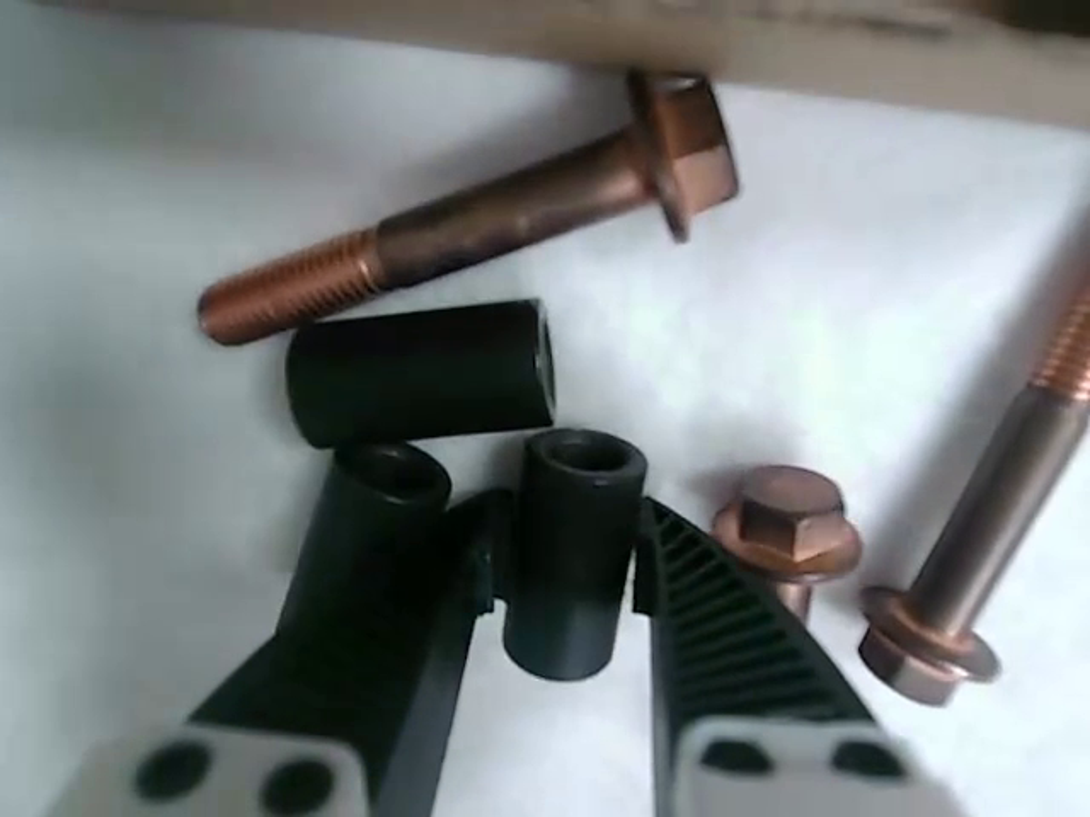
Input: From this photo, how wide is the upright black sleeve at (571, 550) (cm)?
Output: about 1.9 cm
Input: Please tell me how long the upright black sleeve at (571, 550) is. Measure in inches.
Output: about 1.7 in
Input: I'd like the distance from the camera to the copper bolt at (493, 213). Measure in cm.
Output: about 11.2 cm
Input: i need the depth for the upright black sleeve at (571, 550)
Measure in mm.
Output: about 123 mm
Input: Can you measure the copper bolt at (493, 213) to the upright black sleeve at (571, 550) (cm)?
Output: about 5.4 cm
